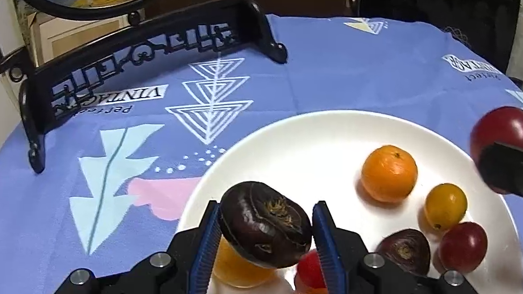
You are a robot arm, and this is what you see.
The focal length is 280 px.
Operator: Would the dark purple-brown fruit @ column 266, row 225 go between two walls 0.06 metres apart? Format: JSON
Robot: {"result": true}
Operator: I need the actual distance from the dark purple-brown fruit @ column 266, row 225 to the white plate @ column 315, row 133, not the on-screen one. In m, please. Format: JSON
Robot: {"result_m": 0.153}
Operator: which one is more distant the dark purple-brown fruit @ column 266, row 225 or the white plate @ column 315, row 133
Format: JSON
Robot: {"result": "white plate"}
